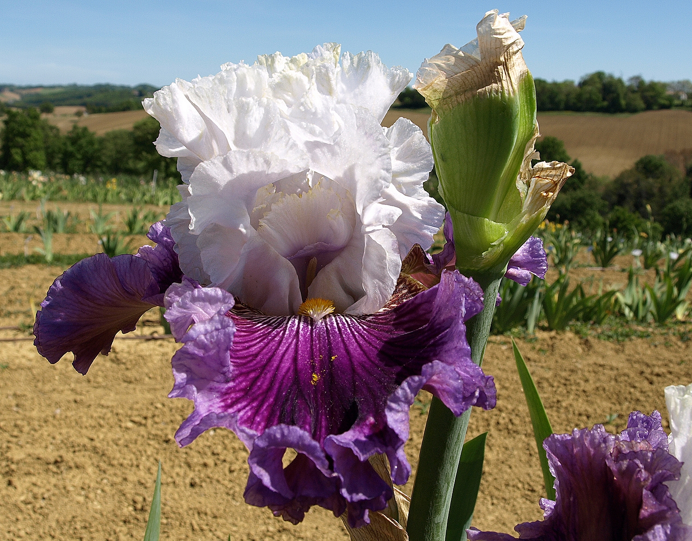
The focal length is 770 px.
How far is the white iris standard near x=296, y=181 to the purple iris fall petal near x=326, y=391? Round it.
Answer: Approximately 3 inches
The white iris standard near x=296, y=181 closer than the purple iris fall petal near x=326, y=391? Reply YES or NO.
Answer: NO
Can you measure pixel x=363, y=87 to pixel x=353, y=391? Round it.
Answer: Approximately 4 inches
